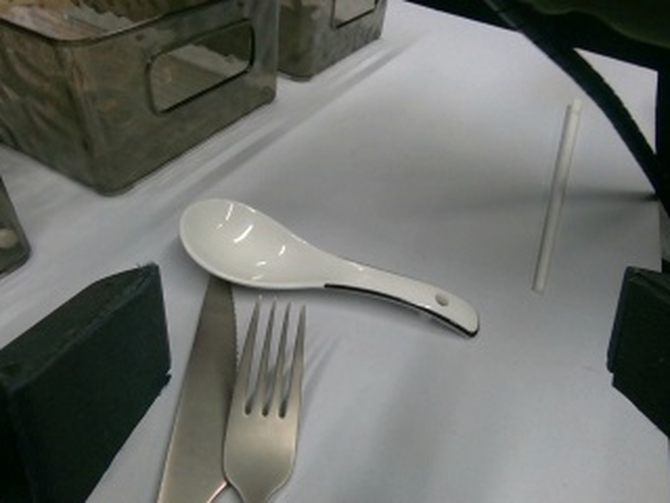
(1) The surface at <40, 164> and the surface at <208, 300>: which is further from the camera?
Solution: the surface at <40, 164>
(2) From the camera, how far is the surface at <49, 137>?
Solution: 22 centimetres
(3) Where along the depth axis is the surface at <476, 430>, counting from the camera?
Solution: 17 centimetres
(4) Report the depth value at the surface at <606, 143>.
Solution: 34 centimetres
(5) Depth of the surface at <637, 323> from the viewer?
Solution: 8 centimetres
